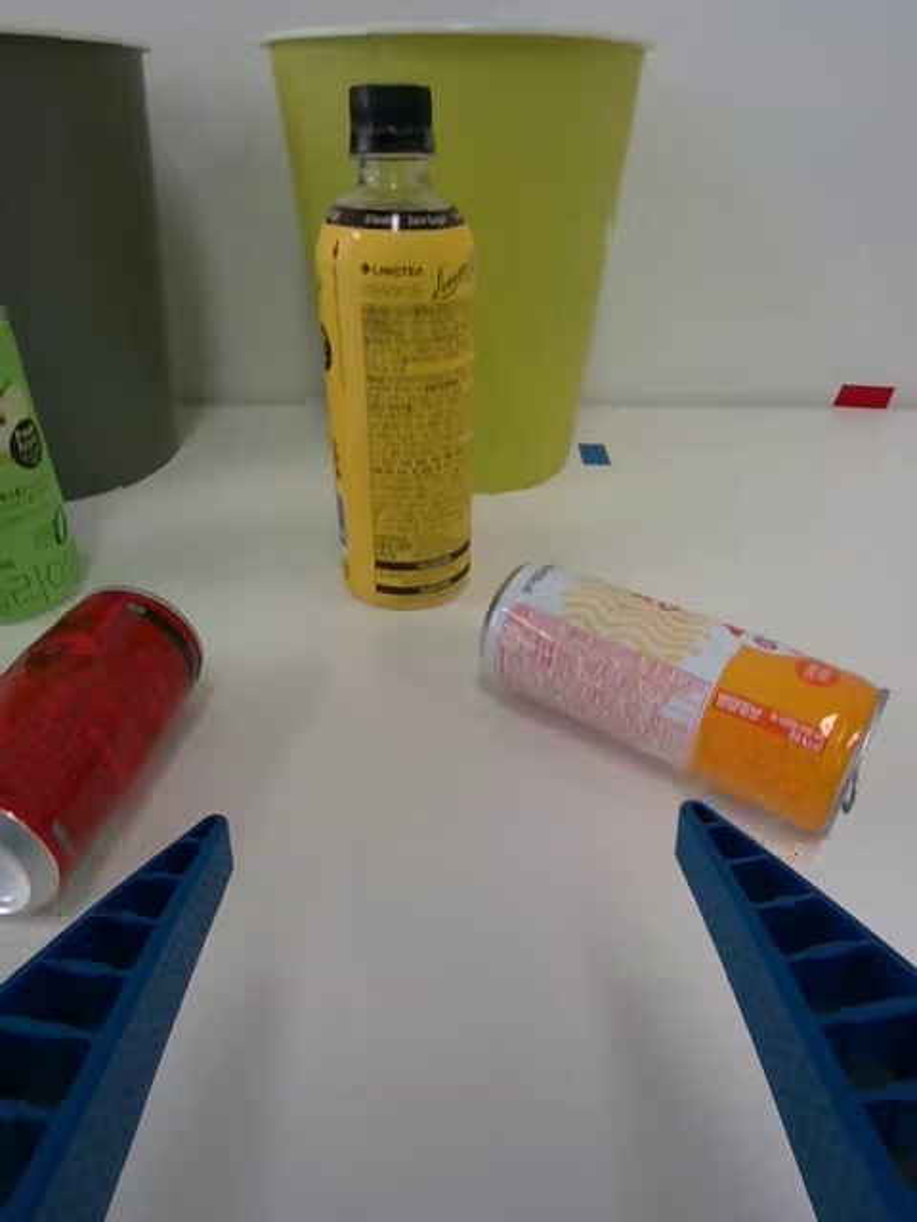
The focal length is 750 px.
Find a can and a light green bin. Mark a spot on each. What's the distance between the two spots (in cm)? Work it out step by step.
Can: at (793, 736), depth ≈ 22.5 cm
Light green bin: at (535, 149), depth ≈ 35.4 cm
Difference across the image ≈ 26.6 cm
Depth difference = 35.4 − 22.5 = 12.9 cm
Distance = √(difference across the image² + depth difference²) = √(26.6² + 12.9²) = 29.6 cm
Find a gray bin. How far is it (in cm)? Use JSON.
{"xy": [81, 287], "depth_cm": 40.4}
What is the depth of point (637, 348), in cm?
58.1
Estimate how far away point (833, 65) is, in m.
0.48
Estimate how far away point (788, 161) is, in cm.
50.7
